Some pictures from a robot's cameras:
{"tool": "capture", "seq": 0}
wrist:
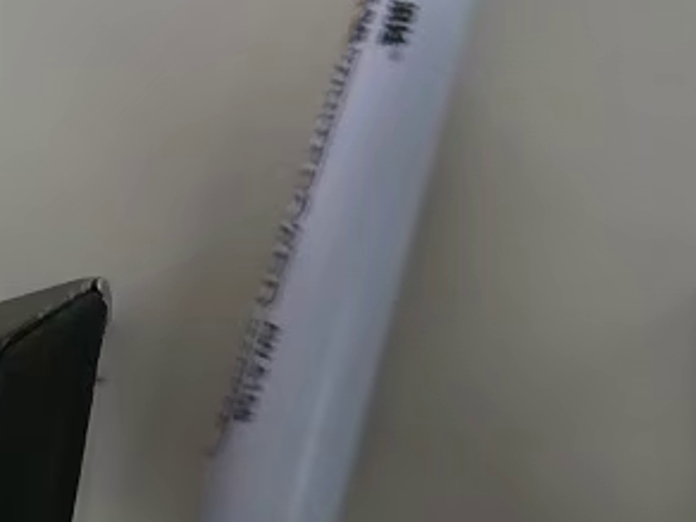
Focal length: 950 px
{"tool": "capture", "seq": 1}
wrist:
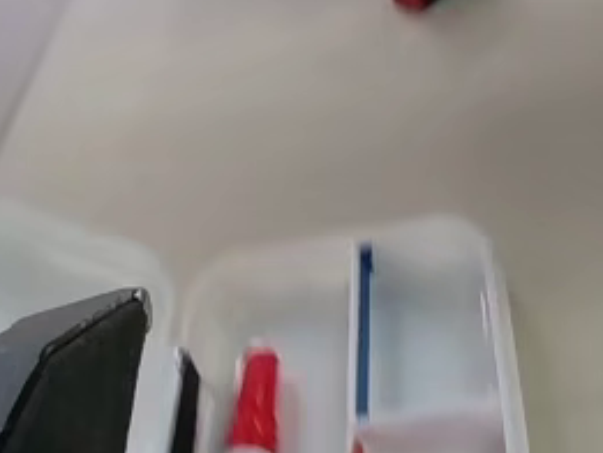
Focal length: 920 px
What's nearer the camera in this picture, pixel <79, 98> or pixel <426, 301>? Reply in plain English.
It looks like pixel <426, 301> is nearer.
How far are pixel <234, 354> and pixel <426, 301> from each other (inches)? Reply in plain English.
Close to 2.1 inches.
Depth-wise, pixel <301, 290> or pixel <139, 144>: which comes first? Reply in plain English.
Pixel <301, 290> is the nearer one.
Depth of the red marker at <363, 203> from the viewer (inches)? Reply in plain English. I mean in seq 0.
It's 3.8 inches away.
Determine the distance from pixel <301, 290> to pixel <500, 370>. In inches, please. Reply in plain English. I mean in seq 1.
About 2.6 inches apart.
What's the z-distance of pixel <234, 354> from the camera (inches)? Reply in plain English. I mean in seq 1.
9.9 inches.
